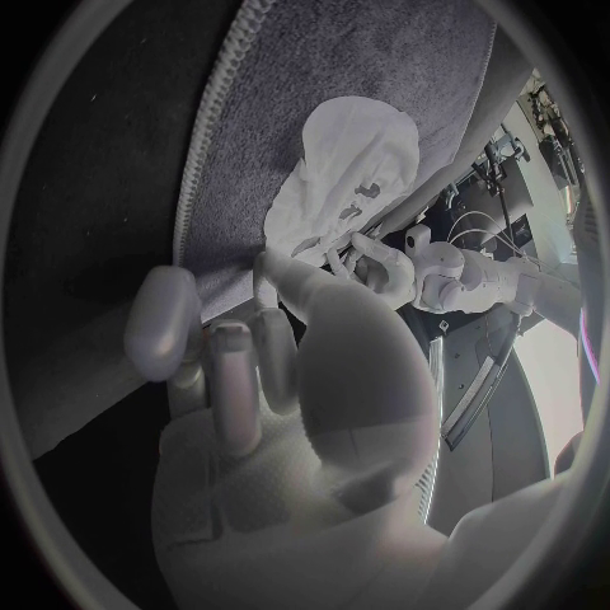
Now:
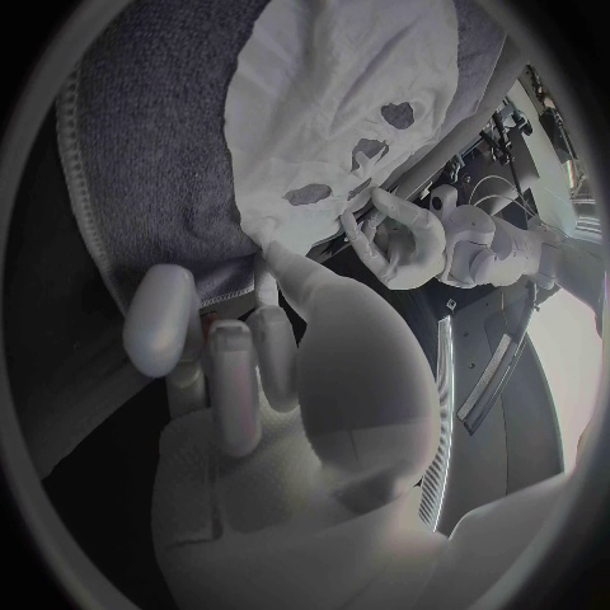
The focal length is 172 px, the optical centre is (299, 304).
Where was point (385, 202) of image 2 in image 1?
[361, 244]
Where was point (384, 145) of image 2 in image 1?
[356, 210]
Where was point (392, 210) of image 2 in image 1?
[367, 250]
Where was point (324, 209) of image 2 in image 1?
[311, 252]
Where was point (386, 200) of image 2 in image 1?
[363, 242]
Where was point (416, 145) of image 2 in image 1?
[389, 200]
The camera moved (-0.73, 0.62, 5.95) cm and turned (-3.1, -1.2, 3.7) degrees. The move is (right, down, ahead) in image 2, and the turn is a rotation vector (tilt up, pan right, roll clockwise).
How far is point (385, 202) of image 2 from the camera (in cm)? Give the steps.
Match in image 1: (361, 244)
Lens distortion: too large to triangulate
Depth ≈ 17.0 cm
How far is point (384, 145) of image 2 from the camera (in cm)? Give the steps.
Match in image 1: (356, 210)
Lens distortion: too large to triangulate
Depth ≈ 10.4 cm
